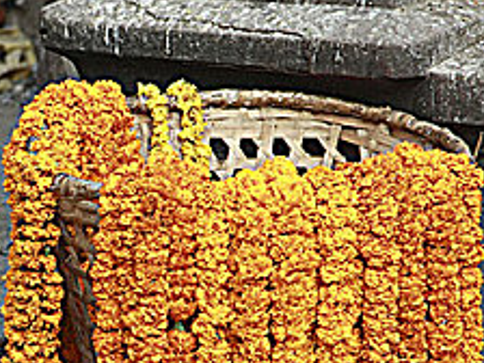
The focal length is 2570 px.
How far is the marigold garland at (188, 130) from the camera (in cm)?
717.6
